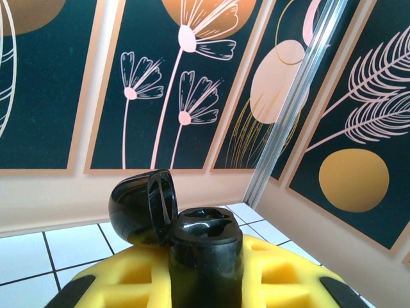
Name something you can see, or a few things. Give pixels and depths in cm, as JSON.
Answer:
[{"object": "upright black charging case", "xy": [205, 257], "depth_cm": 6.4}, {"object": "metal post", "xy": [301, 96], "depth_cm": 80.2}]

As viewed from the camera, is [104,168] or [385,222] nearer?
[104,168]

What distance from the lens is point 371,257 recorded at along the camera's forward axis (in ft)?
2.150

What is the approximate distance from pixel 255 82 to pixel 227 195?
1.222 feet

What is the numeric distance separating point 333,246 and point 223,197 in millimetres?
351

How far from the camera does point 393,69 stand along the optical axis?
637mm

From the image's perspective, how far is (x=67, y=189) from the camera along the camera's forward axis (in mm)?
495

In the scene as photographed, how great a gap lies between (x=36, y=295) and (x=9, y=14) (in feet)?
1.279

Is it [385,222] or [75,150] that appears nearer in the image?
[75,150]

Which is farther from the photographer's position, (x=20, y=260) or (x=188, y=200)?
(x=188, y=200)

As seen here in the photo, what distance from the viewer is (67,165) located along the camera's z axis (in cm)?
47.6

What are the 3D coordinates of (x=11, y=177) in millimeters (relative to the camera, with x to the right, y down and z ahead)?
(-326, 38, 426)

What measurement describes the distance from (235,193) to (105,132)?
1.698 feet

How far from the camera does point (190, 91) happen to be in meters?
0.575

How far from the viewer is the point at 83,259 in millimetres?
437

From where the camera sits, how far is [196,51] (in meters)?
0.541

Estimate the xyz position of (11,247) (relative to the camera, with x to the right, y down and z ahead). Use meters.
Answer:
(-0.317, 0.151, 0.413)

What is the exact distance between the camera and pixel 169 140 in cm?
60.0
